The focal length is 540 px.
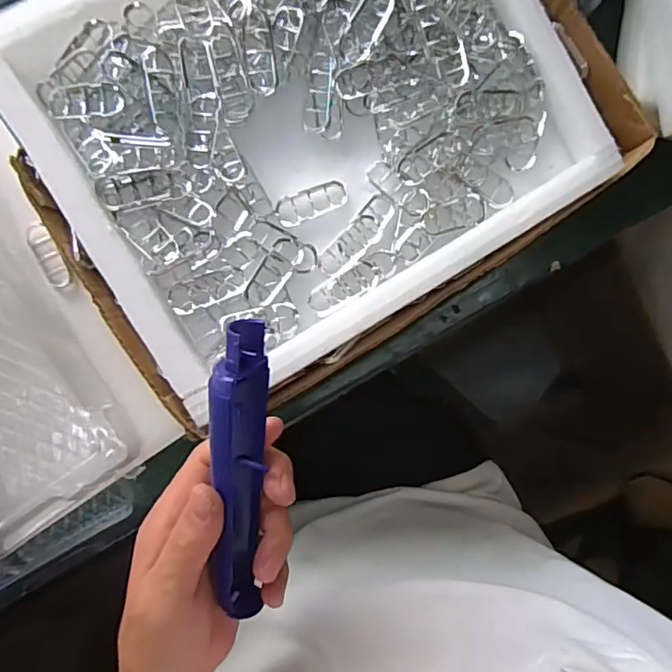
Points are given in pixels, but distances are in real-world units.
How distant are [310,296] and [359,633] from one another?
22.9 centimetres

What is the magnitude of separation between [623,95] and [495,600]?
0.386 meters

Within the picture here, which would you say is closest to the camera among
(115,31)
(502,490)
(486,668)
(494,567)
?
(486,668)

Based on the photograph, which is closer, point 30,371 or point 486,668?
point 486,668

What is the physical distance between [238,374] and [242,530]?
10.4cm

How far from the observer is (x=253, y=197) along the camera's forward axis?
0.378 metres

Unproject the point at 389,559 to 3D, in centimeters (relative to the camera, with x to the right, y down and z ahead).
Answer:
(4.6, 18.4, 43.9)

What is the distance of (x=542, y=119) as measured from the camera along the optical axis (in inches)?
15.36

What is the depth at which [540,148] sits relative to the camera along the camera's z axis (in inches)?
15.56

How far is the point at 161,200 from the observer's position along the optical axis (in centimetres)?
36.6

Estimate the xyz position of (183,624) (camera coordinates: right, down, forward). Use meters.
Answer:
(-0.075, 0.145, 0.274)

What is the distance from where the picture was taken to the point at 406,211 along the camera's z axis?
38.6cm

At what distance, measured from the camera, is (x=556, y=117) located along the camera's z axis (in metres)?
0.390

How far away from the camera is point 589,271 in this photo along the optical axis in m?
0.848

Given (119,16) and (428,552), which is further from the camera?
(428,552)

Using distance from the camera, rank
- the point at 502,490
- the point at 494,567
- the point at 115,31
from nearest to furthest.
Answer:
the point at 115,31 < the point at 494,567 < the point at 502,490

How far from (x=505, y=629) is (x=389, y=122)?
349mm

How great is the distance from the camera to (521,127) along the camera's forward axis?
15.31 inches

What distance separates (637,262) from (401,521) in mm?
581

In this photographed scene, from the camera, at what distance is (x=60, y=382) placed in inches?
15.26

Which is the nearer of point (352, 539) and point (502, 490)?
point (352, 539)

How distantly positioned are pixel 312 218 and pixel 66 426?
0.734 feet

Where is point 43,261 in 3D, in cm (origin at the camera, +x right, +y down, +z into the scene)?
(-22.0, -5.7, 42.7)
